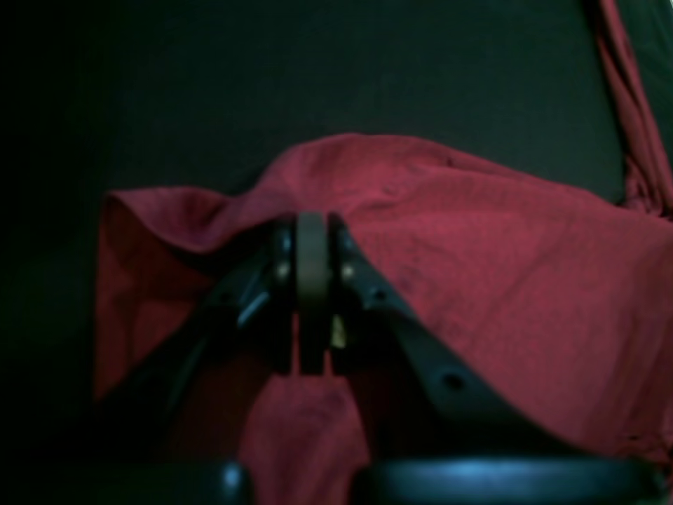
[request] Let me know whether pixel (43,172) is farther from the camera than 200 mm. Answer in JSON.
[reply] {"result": false}
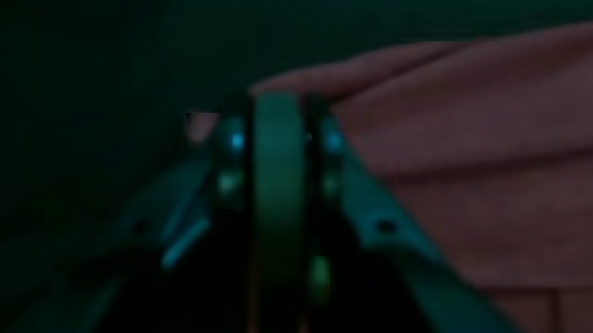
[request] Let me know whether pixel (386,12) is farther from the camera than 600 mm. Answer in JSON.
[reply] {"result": false}
